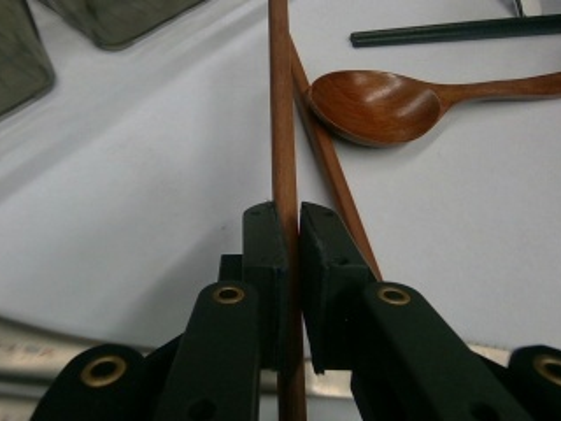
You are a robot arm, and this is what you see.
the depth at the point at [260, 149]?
16.1 centimeters.
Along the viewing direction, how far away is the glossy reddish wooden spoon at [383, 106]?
17.0 centimeters.
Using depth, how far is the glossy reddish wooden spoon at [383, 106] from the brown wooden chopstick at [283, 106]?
7.2 centimeters.
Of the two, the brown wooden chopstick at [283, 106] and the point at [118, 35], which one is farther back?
The point at [118, 35].
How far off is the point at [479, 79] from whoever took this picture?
21.0 centimeters.
